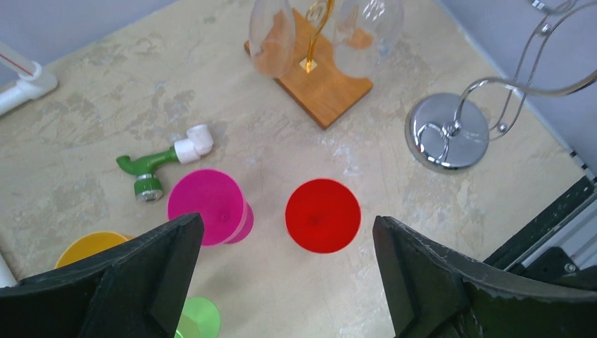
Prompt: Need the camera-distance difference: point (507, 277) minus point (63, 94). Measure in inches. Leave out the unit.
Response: -17.3

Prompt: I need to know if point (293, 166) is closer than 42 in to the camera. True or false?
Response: true

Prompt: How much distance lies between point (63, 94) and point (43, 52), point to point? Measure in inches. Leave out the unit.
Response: 3.0

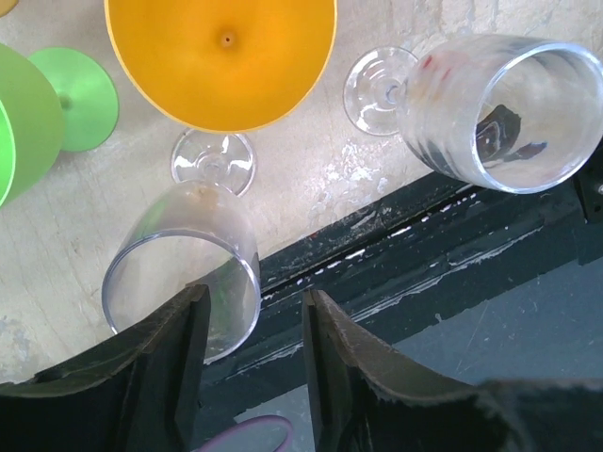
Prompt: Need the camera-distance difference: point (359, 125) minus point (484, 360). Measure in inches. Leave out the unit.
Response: -4.1

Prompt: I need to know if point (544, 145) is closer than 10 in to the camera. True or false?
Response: true

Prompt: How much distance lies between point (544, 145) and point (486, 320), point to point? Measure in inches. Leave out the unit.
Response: 10.9

